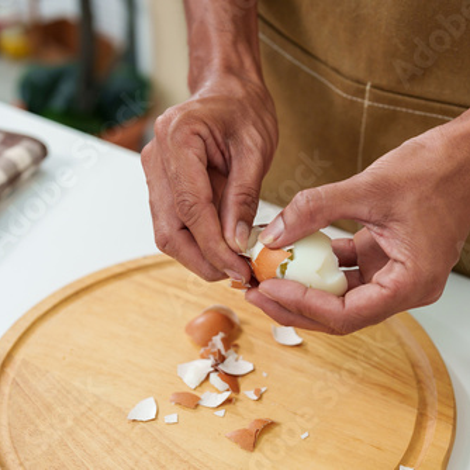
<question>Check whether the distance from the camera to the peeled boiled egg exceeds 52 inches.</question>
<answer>no</answer>
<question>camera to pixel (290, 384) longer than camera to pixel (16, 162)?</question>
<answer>no</answer>
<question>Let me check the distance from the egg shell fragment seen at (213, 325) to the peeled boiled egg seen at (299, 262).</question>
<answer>roughly 3.0 inches</answer>
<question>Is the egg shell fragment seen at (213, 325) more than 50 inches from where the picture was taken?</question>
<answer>no</answer>
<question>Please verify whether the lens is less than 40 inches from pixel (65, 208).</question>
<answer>yes</answer>
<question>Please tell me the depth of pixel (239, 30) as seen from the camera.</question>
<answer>roughly 26.9 inches</answer>
